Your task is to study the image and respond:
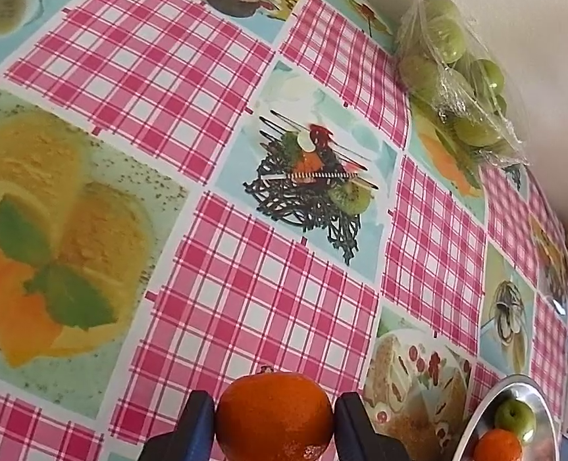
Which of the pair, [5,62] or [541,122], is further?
[541,122]

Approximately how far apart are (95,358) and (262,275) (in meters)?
0.092

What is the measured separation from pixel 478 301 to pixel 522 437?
12.4cm

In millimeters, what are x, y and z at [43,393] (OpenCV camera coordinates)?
(-95, 60, 128)

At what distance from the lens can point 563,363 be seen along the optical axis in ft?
1.358

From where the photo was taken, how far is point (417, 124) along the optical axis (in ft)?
1.118

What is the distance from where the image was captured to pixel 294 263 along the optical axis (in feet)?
0.711

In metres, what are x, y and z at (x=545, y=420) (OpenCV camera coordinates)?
(0.252, 0.168, 0.294)

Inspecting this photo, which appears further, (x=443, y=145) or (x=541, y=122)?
(x=541, y=122)

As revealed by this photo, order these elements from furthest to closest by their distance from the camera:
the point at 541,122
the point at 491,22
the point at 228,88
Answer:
the point at 541,122, the point at 491,22, the point at 228,88

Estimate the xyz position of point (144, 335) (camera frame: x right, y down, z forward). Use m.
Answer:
(-0.059, 0.044, 0.161)

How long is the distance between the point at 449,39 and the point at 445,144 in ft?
0.336

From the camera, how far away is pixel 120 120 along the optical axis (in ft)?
0.609

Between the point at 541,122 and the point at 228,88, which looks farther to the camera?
the point at 541,122

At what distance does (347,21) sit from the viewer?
13.76 inches

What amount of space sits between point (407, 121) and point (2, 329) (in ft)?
1.061

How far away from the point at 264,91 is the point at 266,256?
0.362 feet

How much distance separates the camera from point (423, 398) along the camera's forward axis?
24.4 centimetres

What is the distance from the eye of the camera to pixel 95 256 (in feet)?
0.524

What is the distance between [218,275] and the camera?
7.46 inches

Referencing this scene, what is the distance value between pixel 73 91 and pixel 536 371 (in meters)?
0.475

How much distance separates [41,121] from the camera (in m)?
0.162

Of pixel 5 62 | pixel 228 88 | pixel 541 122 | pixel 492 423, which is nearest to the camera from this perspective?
pixel 5 62
